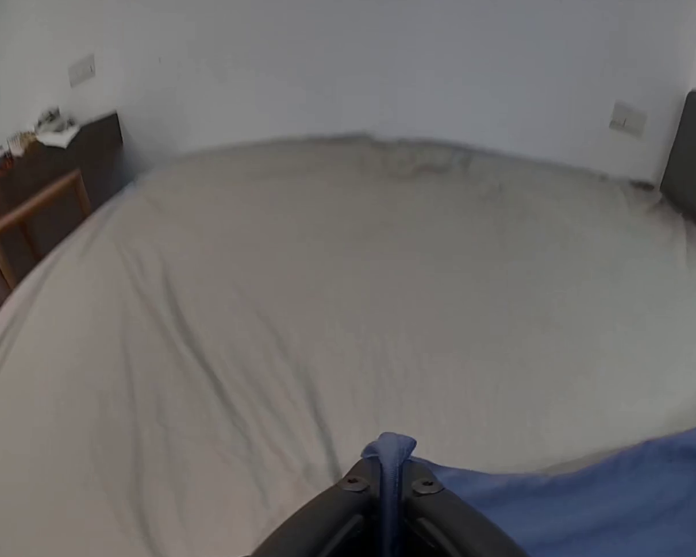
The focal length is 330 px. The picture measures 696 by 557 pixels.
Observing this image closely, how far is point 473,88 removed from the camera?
928 millimetres

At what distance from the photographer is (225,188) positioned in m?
0.763

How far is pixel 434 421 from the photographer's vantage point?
267 millimetres

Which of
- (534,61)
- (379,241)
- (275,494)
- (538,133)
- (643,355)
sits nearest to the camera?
(275,494)

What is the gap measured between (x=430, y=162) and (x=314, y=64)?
0.522m

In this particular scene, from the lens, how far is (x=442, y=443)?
24.9 cm

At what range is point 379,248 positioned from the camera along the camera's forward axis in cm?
50.5

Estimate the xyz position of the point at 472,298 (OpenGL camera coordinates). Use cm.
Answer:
(16.2, -2.4, -40.4)

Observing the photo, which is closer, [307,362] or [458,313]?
[307,362]

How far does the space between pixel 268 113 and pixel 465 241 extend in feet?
2.917

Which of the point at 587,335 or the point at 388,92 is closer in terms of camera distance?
the point at 587,335

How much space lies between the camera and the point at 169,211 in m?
0.688

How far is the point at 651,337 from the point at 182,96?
4.860 ft

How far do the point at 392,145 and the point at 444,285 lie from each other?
2.394 ft

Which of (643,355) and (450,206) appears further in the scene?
(450,206)

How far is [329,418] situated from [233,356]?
5.22 inches

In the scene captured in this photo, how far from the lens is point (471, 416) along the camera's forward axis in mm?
268

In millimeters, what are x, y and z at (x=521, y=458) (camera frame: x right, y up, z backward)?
(148, -156, -227)

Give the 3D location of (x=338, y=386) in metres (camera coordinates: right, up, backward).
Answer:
(-0.011, -0.104, -0.305)

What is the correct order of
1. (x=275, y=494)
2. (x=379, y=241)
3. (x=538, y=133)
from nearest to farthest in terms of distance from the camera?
(x=275, y=494) < (x=379, y=241) < (x=538, y=133)

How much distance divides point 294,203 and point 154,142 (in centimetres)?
92.5

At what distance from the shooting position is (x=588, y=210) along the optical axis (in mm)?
665

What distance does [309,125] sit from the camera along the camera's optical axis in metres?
1.073
